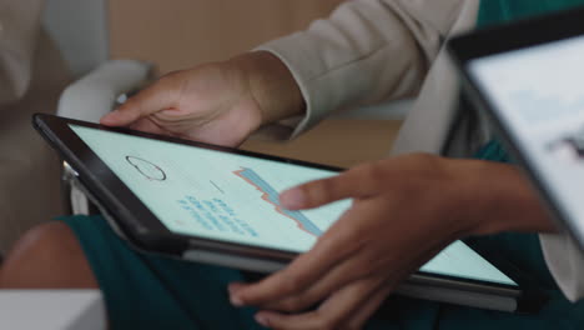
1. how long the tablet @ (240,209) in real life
26.5 centimeters
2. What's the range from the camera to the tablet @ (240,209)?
51.3 centimeters
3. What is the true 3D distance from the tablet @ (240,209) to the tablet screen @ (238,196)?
1.9 centimeters
